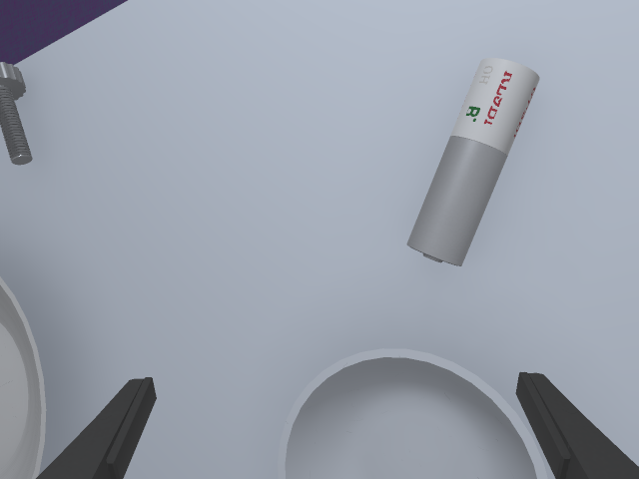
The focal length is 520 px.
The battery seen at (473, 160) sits 17.6 cm from the camera.
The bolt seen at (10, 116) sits 26.8 cm from the camera.
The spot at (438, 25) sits 20.3 cm from the camera.
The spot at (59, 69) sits 27.6 cm from the camera.
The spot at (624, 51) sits 17.9 cm from the camera.
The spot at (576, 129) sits 18.4 cm from the camera.
